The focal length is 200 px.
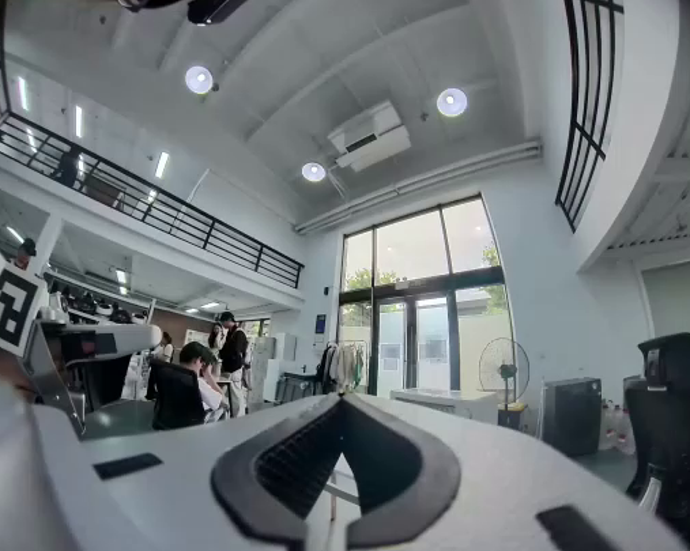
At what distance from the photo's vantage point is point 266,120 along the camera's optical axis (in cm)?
409.3

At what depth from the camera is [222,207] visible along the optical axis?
4.263 meters

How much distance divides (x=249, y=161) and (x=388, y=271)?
4.692 meters

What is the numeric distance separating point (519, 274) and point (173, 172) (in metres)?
7.038

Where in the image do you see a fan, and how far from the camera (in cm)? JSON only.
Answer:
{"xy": [498, 361], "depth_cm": 225.8}

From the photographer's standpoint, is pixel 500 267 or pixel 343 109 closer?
pixel 500 267

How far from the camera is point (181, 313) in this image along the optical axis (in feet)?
20.549

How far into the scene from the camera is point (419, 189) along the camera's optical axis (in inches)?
168.20

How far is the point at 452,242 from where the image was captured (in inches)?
151.92

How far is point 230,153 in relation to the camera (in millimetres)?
4492

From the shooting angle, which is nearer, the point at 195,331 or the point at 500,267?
the point at 500,267

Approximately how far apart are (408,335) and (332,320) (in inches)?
69.64

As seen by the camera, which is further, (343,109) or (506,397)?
(343,109)

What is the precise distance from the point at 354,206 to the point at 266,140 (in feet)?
9.330

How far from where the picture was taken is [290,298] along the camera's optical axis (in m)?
5.061

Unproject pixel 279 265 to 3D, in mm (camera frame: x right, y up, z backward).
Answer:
(-1725, 266, -5256)

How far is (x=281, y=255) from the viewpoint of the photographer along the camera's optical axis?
5.172 meters

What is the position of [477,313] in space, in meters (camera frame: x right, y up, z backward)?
(2.277, -0.626, -3.134)
